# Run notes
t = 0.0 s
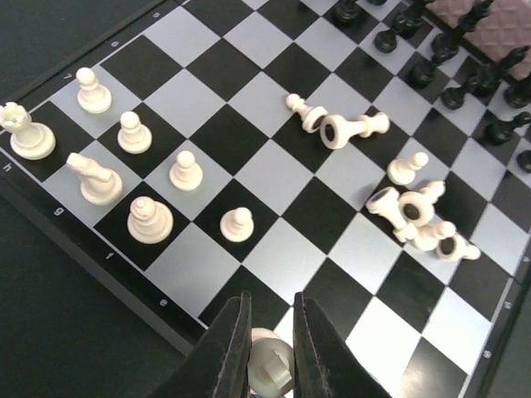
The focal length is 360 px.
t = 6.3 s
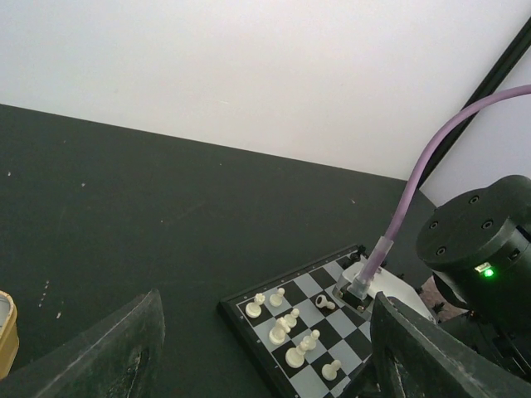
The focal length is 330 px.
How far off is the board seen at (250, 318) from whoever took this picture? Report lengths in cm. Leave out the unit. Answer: 36.1
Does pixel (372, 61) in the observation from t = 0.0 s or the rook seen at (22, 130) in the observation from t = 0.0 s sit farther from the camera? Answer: pixel (372, 61) in the observation from t = 0.0 s
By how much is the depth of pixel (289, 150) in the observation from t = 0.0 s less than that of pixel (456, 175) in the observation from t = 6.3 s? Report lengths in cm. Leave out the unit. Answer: 69.4
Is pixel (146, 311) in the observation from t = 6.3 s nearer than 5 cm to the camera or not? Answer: no
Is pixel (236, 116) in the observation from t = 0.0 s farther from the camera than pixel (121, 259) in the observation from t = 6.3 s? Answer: no
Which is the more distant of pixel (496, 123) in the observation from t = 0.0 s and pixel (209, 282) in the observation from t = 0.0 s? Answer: pixel (496, 123) in the observation from t = 0.0 s
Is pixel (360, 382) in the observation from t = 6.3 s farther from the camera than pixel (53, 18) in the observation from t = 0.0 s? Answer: yes
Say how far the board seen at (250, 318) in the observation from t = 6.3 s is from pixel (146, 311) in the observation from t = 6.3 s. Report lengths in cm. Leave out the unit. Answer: 29.6
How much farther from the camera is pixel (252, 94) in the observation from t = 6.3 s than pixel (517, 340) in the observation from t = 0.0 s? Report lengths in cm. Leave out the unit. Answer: 47.0
